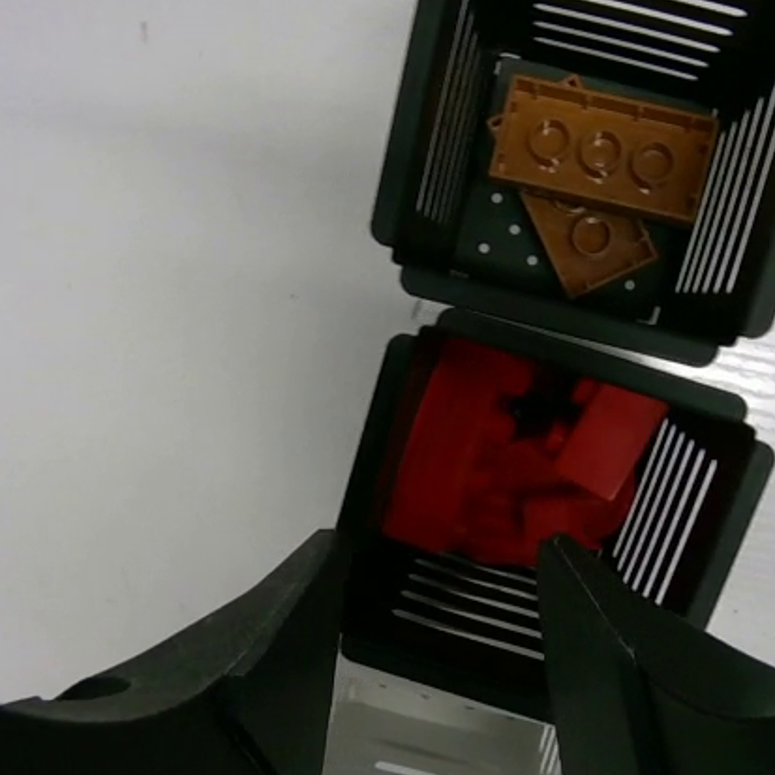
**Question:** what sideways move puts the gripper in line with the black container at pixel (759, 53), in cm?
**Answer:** right 7.6 cm

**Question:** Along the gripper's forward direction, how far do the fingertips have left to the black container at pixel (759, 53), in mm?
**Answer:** 100 mm

